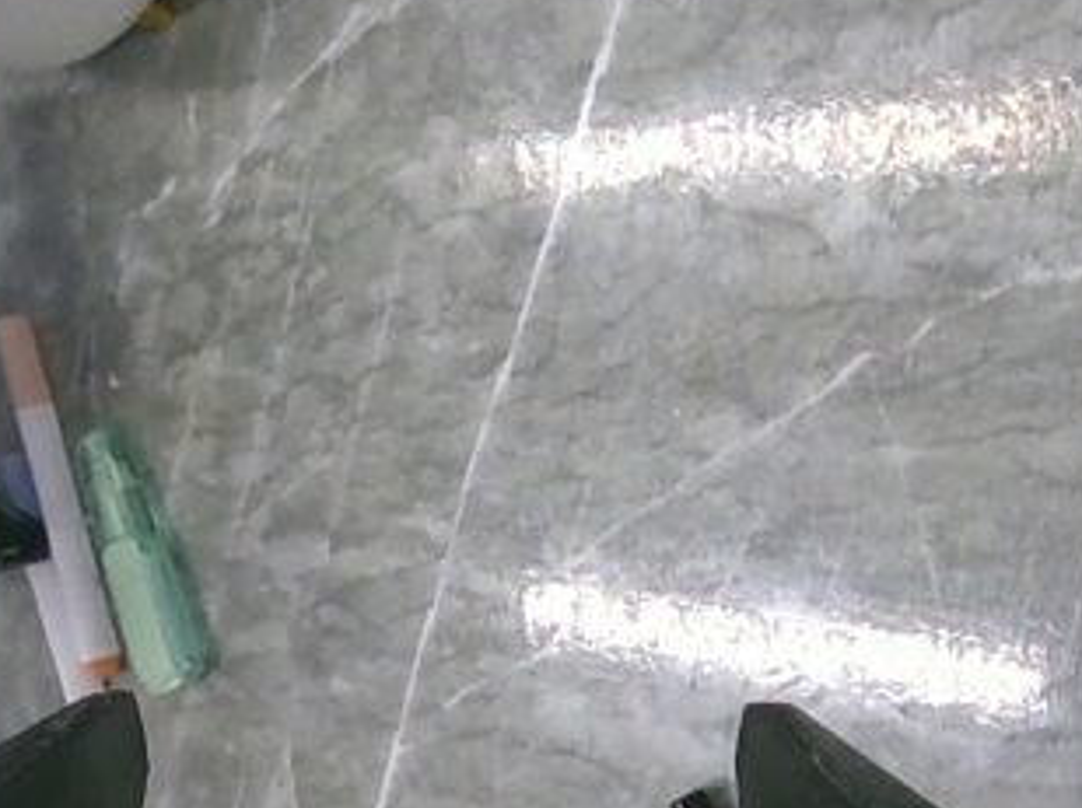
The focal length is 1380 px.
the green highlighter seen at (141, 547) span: 3.3 inches
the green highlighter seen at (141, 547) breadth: 1.0 inches
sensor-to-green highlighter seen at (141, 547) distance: 16.7 inches
